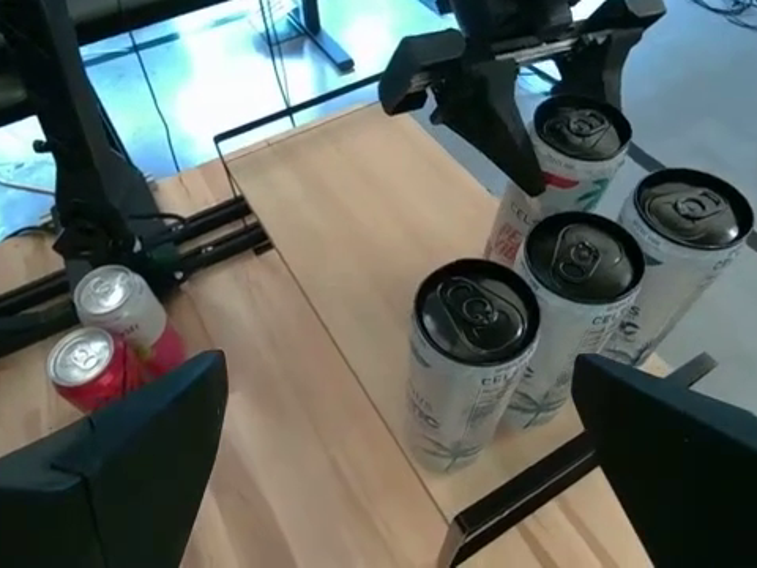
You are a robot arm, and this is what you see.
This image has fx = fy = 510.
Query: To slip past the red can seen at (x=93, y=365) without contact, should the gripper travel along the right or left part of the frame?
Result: right
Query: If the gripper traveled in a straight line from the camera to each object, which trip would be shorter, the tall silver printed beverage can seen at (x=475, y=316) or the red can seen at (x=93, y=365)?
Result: the tall silver printed beverage can
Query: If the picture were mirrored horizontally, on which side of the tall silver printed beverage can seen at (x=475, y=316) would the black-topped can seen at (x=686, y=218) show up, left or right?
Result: left
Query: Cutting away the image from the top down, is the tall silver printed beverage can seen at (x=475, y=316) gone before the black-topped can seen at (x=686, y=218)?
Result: no
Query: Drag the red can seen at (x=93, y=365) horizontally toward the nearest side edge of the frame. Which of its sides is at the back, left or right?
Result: right
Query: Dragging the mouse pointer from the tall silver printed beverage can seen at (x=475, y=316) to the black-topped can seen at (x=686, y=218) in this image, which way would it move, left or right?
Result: right
